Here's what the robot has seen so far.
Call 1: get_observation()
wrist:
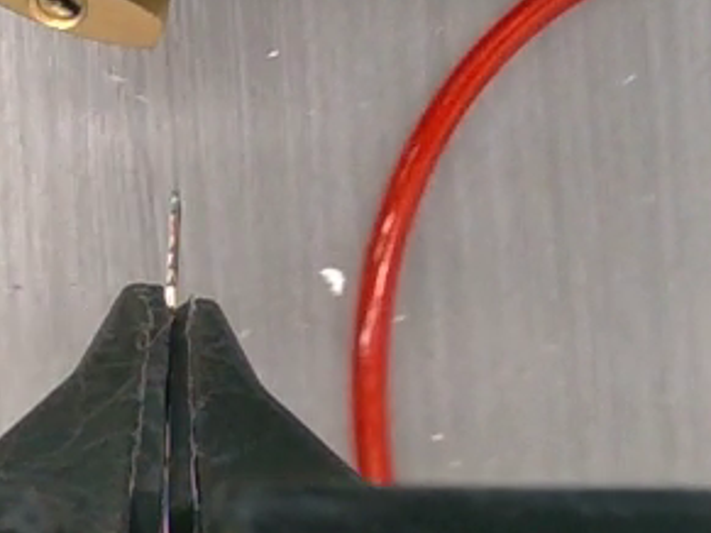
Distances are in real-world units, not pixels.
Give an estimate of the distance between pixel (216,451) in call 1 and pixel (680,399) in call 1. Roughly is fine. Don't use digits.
Three hundred forty-nine millimetres
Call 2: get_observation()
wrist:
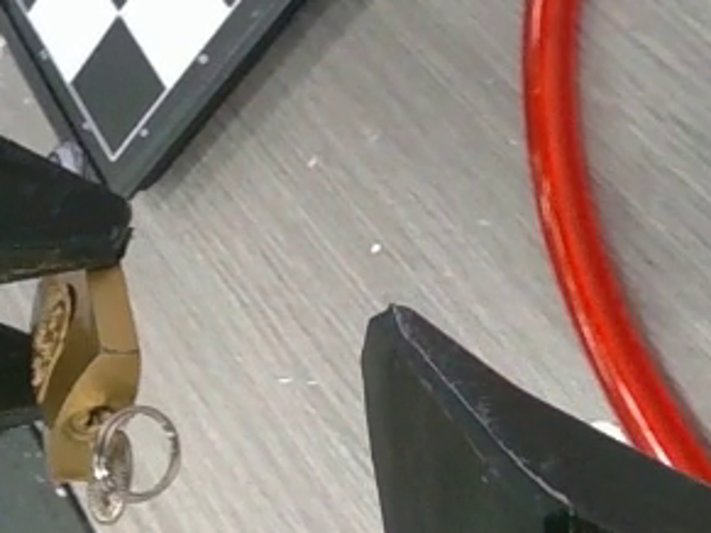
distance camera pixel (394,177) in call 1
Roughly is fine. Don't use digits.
Three hundred eighty millimetres
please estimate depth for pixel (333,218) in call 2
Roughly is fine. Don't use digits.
Three hundred twenty-nine millimetres
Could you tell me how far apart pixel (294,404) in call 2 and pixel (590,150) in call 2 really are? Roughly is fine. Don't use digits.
One hundred twenty-five millimetres
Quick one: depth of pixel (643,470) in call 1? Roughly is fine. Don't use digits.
Four hundred eleven millimetres
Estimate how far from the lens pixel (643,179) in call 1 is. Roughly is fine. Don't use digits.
Four hundred five millimetres
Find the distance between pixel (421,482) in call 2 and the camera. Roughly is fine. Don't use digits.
One hundred sixteen millimetres
